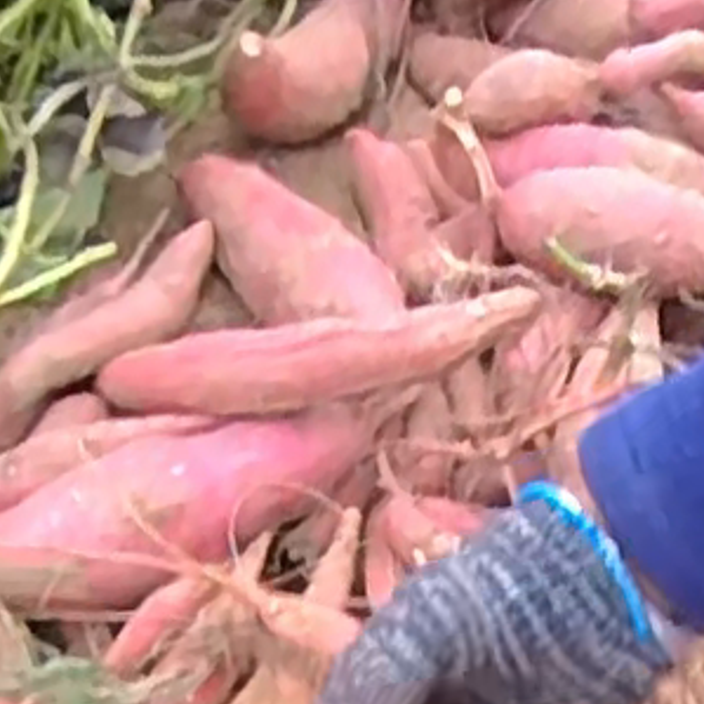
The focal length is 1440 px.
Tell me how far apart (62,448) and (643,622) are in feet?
1.077

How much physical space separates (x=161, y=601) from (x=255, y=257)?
243mm

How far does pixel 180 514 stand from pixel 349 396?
0.091 meters

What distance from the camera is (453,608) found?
15.99 inches

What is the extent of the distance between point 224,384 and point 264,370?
0.082 ft

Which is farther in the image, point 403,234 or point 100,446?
point 403,234

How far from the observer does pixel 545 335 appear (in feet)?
1.978

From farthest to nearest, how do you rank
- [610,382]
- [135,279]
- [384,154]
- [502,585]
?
[384,154], [135,279], [610,382], [502,585]

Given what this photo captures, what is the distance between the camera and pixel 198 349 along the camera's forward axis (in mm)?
682

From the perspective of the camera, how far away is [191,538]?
0.624m

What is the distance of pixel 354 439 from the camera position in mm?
661

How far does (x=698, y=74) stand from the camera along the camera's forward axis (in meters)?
0.818

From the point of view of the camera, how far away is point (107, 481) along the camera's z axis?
2.072 feet

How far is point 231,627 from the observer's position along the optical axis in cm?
60.3

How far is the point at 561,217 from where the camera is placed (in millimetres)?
729

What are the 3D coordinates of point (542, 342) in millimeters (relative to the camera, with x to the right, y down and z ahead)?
(80, -4, 604)

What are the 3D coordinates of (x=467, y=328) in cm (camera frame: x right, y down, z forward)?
(4.8, -0.9, 60.2)

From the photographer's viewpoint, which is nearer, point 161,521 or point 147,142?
point 161,521

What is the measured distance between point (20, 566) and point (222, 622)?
0.089 metres

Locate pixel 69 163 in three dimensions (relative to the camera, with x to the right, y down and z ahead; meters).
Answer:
(-0.156, -0.103, 0.816)

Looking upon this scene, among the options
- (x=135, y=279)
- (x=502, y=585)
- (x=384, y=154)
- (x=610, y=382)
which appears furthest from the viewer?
(x=384, y=154)

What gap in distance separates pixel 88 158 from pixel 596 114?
0.896 ft
